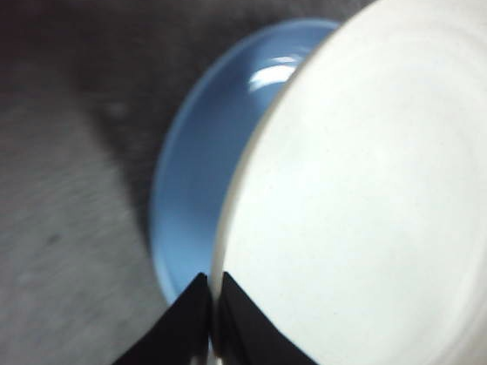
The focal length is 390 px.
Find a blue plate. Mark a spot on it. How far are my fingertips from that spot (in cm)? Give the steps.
Where the fingertips would meet: pixel (217, 284), depth ≈ 12.3 cm
Blue plate: pixel (208, 162), depth ≈ 22.2 cm
Forward = object depth - fingertip depth = 22.2 - 12.3 = 9.9 cm
Right of the fingertips ≈ -0.4 cm
Down from the fingertips ≈ -4.5 cm
Total distance = sqrt(forward^2 + right^2 + down^2) = sqrt(9.9^2 + (-0.4)^2 + (-4.5)^2) = 10.9 cm
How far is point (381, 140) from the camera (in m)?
0.155
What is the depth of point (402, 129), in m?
0.160
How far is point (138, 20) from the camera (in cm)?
19.7
